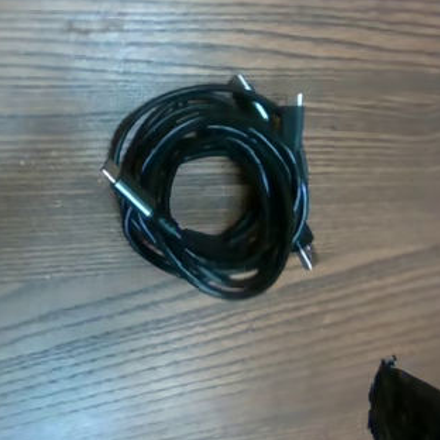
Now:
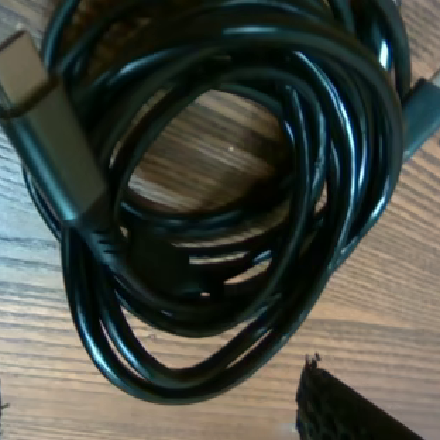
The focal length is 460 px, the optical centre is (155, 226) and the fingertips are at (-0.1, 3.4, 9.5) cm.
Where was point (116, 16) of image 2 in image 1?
[140, 145]
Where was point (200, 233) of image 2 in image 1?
[236, 238]
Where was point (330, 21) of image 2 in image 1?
[225, 111]
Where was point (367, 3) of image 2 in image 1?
[240, 94]
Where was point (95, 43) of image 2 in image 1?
[135, 158]
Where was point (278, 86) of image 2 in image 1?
[219, 145]
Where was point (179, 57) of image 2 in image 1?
[165, 146]
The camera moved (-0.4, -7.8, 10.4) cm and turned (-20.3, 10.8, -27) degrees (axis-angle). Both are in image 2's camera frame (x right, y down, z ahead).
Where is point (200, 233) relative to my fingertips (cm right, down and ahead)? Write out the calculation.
In image 1: (236, 238)
Lens distortion: small
With the camera's turn undone = (236, 238) rotated by (20.3, -10.8, 27) degrees = (177, 93)
Disparity in y = 93 − 233 = -140 px
Pixels from centre = 93 − 226 = -133 px
Depth = (focal length × move down − pixels from centre × move ahead) ÷ disparity = (460 × (-7.8) − (-133) × 10.4) ÷ (-140) = (-3588 − (-1383.2)) ÷ (-140) = -2204.8 ÷ (-140) = 15.7 cm
Right of the camera = (x − centre x) × depth ÷ focal length = (200 − 155) × 15.7 ÷ 460 = 1.5 cm
Down from the camera = (y − centre y) × depth ÷ focal length = (233 − 226) × 15.7 ÷ 460 = 0.2 cm
Offset = (right, down, depth) − fingertips = (1.5, 0.2, 15.7) − (-0.1, 3.4, 9.5) = (1.6, -3.2, 6.2) cm
Between the fingers? no
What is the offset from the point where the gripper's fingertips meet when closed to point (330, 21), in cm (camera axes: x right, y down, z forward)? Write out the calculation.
In image 1: (225, 111)
Lens distortion: small
With the camera's turn undone = (225, 111) rotated by (20.3, -10.8, 27) degrees = (236, -43)
Disparity in x = 236 − 330 = -94 px
Pixels from centre = 236 − 155 = 81 px
Depth = (focal length × move right − pixels from centre × move ahead) ÷ disparity = (460 × (-0.4) − 81 × 10.4) ÷ (-94) = (-184 − 842.4) ÷ (-94) = -1026.4 ÷ (-94) = 10.9 cm
Right of the camera = (x − centre x) × depth ÷ focal length = (330 − 155) × 10.9 ÷ 460 = 4.1 cm
Down from the camera = (y − centre y) × depth ÷ focal length = (21 − 226) × 10.9 ÷ 460 = -4.9 cm
Offset = (right, down, depth) − fingertips = (4.1, -4.9, 10.9) − (-0.1, 3.4, 9.5) = (4.2, -8.3, 1.4) cm
Between the fingers? no
